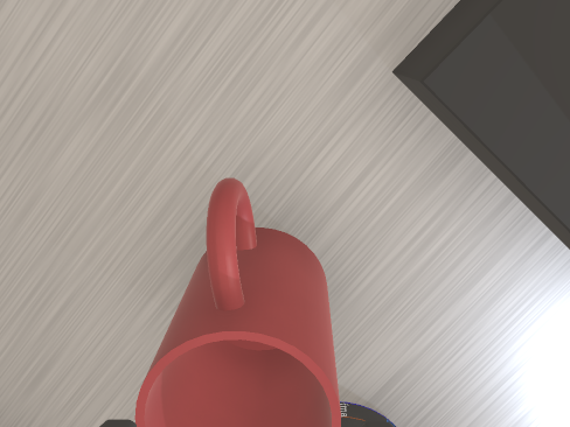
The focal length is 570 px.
Camera distance of the mug @ [242, 385] in cm? Answer in a sentence.
=> It's about 26.0 centimeters away.
Taking the point at [247, 292] as the closer one, how much farther is the point at [204, 361] in cm? Tell me briefly.
=> 5.6 centimeters.
depth from camera for the point at [527, 217]
Give it in cm. Tell me briefly.
=> Depth: 27.1 centimeters.
What is the distance between the camera and the point at [387, 294] in cm? Answer in a sentence.
=> I'd estimate 28.5 centimeters.
Tell me how far into the scene the point at [137, 168] sits, measured from the camera. Give it in cm. Answer in a sentence.
=> I'd estimate 26.9 centimeters.
Let me know the depth of the point at [99, 310]. Give it in cm. Tell me briefly.
=> Estimated at 29.1 centimeters.
Please tell me the depth of the point at [67, 390] as seen from the camera. Give it in cm. Tell me briefly.
=> Estimated at 30.5 centimeters.
